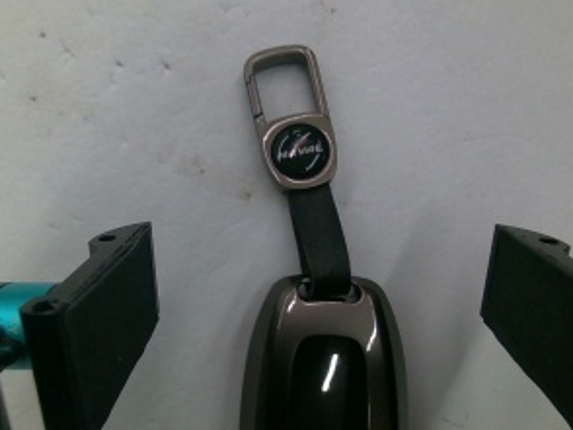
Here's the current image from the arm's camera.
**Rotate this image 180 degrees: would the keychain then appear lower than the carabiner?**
No

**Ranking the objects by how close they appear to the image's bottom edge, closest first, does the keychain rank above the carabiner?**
Yes

